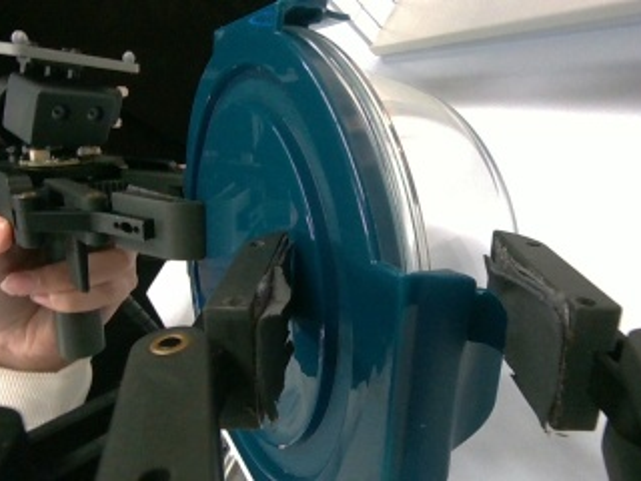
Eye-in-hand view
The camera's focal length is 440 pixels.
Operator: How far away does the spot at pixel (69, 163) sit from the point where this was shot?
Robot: 22.5 centimetres
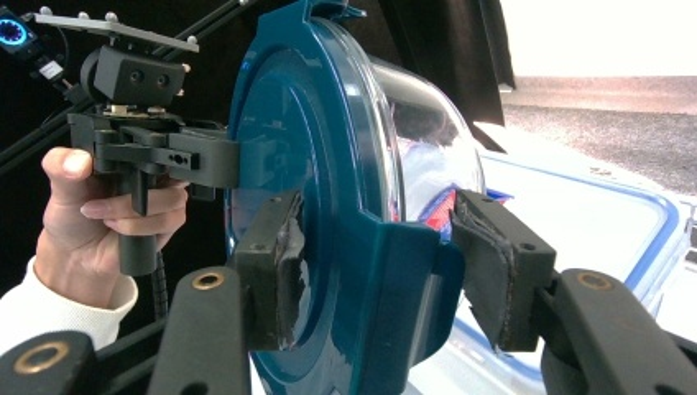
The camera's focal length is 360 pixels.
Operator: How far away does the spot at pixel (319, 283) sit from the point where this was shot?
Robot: 9.4 centimetres
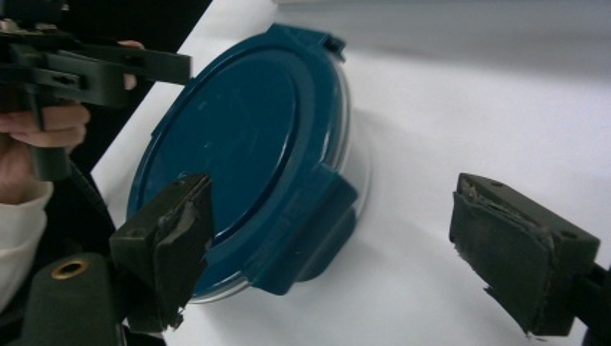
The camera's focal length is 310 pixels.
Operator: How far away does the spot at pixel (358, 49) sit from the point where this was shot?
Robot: 23.1 centimetres
